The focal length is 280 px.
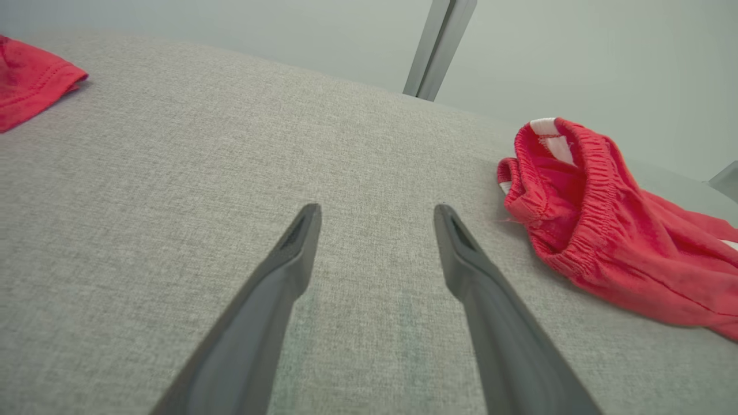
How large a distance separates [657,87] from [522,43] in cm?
36.1

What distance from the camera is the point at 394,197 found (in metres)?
0.194

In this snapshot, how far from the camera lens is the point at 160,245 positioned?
13.5 centimetres

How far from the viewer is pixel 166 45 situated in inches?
11.22

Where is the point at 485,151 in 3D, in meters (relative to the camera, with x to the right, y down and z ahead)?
(0.112, -0.046, 0.271)

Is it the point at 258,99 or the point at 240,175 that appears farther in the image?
the point at 258,99

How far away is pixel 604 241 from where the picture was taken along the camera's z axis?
155 millimetres

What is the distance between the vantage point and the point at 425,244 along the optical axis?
0.173 metres

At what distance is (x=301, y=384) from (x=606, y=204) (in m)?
0.184

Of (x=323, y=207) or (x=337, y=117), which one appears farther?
(x=337, y=117)

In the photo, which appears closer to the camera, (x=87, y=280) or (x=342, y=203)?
(x=87, y=280)

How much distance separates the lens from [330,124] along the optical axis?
9.40 inches

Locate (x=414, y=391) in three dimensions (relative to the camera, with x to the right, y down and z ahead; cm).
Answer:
(1.9, 8.3, 12.0)

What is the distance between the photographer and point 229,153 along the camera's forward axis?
18.7 cm

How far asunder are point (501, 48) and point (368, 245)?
589 mm

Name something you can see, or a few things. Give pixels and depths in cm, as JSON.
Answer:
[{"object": "shorts", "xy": [605, 242], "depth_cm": 15.5}]

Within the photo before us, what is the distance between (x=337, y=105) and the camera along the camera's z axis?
0.268 m

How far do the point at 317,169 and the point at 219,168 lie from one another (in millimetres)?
61
